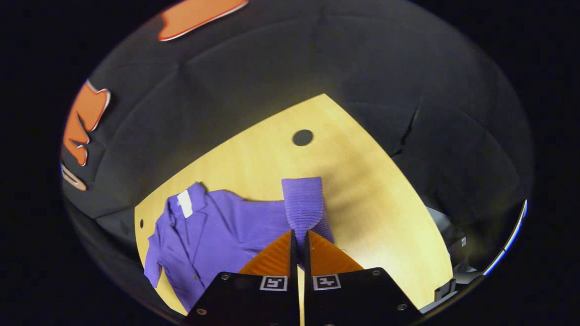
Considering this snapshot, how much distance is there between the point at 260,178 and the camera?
360 mm

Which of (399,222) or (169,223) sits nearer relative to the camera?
(399,222)

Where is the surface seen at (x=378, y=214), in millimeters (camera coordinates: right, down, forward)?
(154, 102, 233)

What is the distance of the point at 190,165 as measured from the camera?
19.04 inches

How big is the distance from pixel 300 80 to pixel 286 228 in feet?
1.30

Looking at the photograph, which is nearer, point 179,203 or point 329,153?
point 329,153

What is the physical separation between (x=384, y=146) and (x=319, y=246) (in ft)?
2.76

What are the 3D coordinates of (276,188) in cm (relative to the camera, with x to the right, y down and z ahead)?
(-2.9, 6.0, 33.3)

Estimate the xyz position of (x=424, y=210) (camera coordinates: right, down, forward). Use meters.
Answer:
(0.251, 0.099, 0.204)

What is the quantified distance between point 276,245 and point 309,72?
413mm

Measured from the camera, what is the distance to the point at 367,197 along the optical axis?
259 mm

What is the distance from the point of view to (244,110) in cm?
39.6

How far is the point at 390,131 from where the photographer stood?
639 mm

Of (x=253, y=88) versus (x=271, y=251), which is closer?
(x=271, y=251)

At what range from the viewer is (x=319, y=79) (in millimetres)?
374

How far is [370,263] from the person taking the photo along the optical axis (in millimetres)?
192

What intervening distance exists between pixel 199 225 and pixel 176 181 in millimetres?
250

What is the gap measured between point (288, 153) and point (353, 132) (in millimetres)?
164

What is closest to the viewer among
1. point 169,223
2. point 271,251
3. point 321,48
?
point 271,251

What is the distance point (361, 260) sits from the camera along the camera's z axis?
19.9 cm

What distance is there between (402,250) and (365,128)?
1.830 feet

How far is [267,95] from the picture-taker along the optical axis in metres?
0.38

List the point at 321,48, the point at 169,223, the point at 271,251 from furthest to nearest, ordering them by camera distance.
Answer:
the point at 169,223 > the point at 321,48 > the point at 271,251
